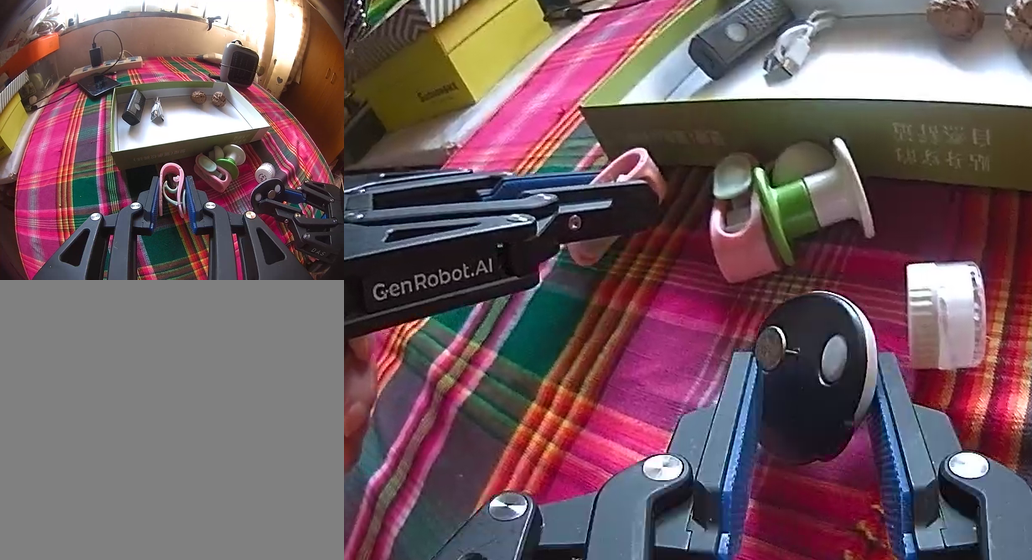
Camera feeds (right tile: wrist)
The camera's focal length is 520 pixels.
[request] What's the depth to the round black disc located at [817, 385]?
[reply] 10.3 cm.
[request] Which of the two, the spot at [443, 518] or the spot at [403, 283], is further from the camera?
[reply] The spot at [443, 518].
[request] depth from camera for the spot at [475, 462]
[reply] 17.9 cm.
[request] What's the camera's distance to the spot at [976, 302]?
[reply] 10.7 cm.
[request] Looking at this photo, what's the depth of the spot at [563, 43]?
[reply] 47.8 cm.
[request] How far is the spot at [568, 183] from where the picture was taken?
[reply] 19.9 cm.
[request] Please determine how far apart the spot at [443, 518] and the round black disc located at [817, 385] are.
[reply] 15.6 cm.
